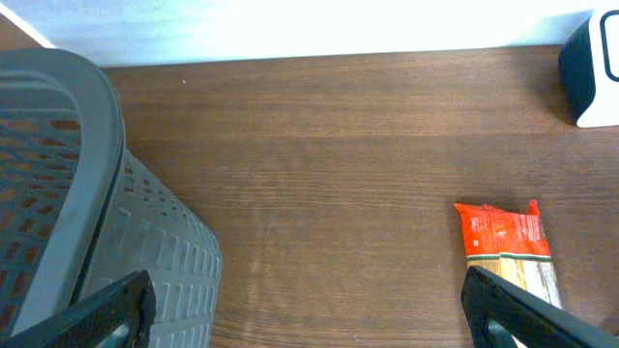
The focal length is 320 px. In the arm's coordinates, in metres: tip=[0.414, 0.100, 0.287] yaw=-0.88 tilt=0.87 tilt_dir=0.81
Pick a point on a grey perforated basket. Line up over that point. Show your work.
Grey perforated basket: pixel (98, 223)
Where the gripper would land: (342, 304)
Gap right in the picture ≈ -0.099 m
Gap up in the picture ≈ 0.028 m
Picture right, in the arm's axes = (cos(yaw), sin(yaw)) = (cos(-0.88), sin(-0.88)) = (0.637, -0.771)
Picture up, in the arm's axes = (-sin(yaw), cos(yaw)) = (0.771, 0.637)
Move = gap right × picture right + gap up × picture up = -0.099 × (0.637, -0.771) + 0.028 × (0.771, 0.637) = (-0.041, 0.094) m
New position = tip + move = (0.414, 0.100) + (-0.041, 0.094) = (0.373, 0.194) m
Distance to move = √((-0.041)² + 0.094²) = 0.103 m
Lined up to begin with (within 0.02 m)? 0.103 ≥ 0.02, so no
